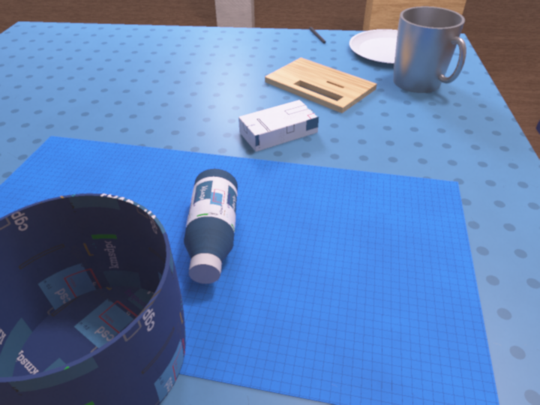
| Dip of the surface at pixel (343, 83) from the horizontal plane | 2° |
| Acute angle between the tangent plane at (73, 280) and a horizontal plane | 85° |
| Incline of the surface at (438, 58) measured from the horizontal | 85° |
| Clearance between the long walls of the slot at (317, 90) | 0.019 m |
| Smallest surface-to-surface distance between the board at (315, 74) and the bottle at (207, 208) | 0.253 m |
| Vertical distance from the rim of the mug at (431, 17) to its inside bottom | 0.107 m |
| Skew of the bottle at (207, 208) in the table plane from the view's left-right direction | 90° |
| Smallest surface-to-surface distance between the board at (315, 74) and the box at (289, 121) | 0.048 m |
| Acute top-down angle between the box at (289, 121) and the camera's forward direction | 63° |
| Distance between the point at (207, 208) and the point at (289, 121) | 0.226 m |
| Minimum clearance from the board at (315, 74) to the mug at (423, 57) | 0.038 m |
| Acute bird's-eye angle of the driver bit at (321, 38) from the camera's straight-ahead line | 16° |
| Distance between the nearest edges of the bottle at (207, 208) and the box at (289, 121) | 0.104 m |
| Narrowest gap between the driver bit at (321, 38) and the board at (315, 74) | 0.098 m |
